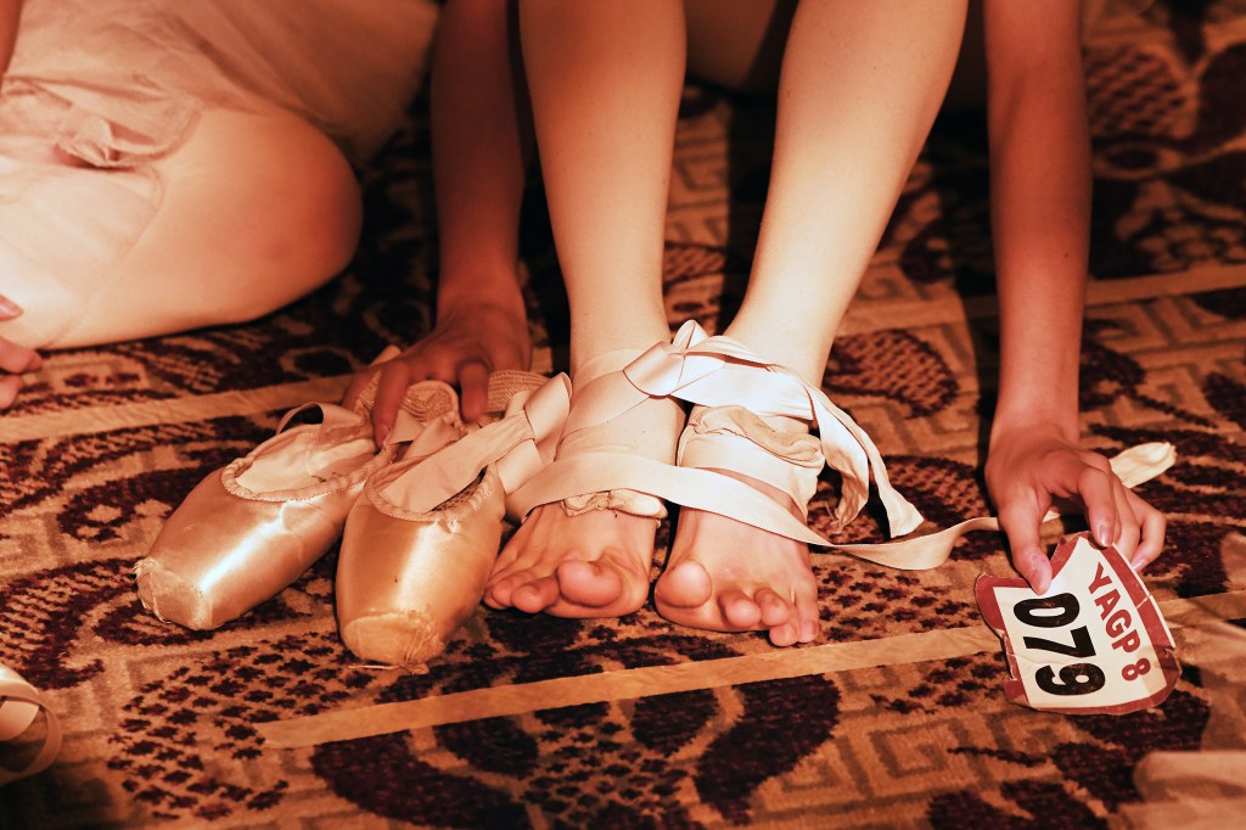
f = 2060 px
| the ballet slipper at <279, 509> span (centimeters) | 20.9 |
| Distance (the ballet slipper at <279, 509>, the red bordered number card at <1083, 635>) (centimeters) | 44.9 |
| the ballet slipper at <279, 509> real width (centimeters) | 7.0 |
